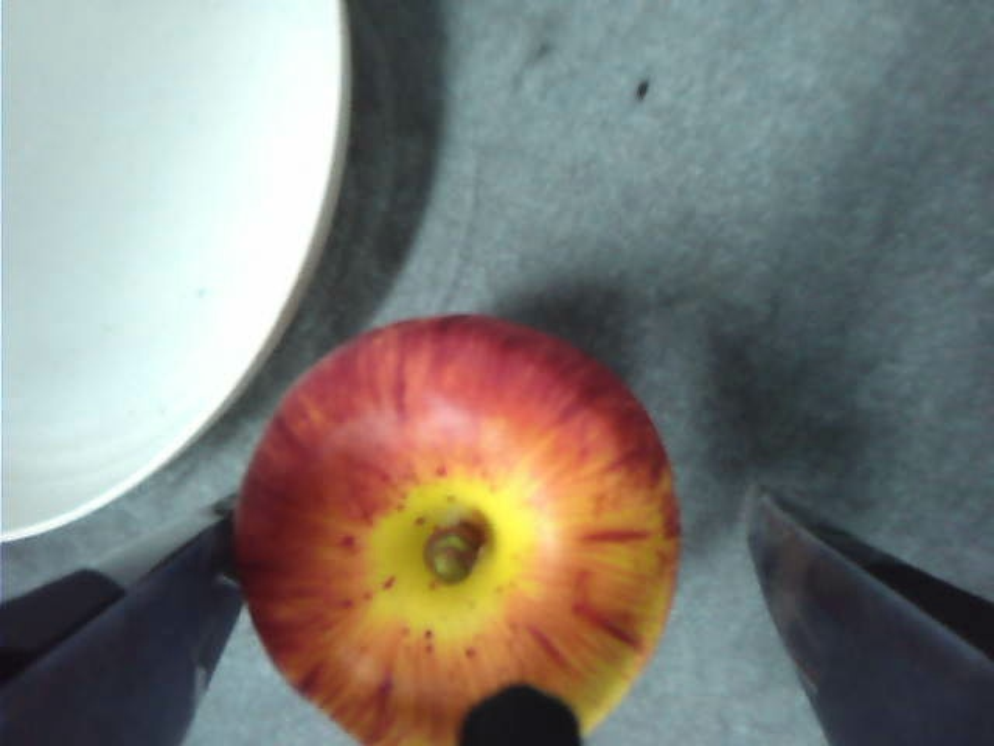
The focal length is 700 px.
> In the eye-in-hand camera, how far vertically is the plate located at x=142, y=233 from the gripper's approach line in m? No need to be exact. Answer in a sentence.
Offset is 0.04 m up.
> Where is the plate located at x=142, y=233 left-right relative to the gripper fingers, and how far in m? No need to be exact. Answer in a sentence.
It comes to 0.09 m to the left.
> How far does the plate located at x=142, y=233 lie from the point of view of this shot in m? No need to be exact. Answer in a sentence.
It's roughly 0.18 m from the lens.
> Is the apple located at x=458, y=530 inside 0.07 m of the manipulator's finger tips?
yes
